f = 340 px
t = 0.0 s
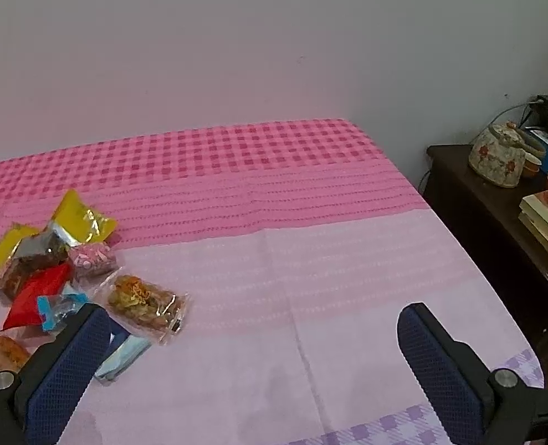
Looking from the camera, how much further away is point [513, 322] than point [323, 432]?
7 cm
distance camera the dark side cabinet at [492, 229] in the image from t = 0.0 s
57 cm
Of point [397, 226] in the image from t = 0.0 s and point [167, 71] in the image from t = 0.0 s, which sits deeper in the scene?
point [167, 71] in the image from t = 0.0 s
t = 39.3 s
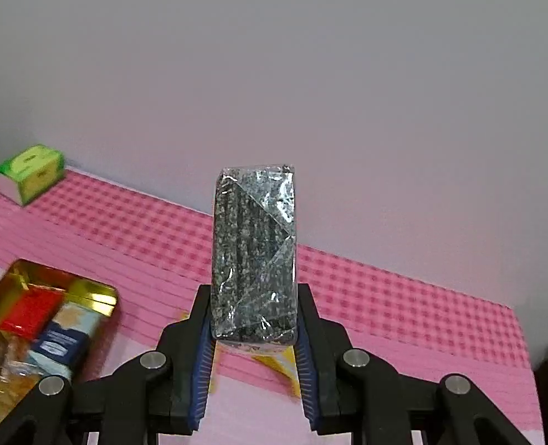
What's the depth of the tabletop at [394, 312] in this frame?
53 cm
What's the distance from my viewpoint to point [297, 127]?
51 cm
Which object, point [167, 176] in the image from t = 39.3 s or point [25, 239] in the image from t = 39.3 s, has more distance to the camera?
point [167, 176] in the image from t = 39.3 s
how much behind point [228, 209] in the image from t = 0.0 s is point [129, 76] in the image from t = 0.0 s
8 cm
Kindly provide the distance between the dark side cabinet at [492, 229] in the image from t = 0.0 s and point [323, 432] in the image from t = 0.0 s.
53 cm
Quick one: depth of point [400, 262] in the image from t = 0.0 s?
37 cm
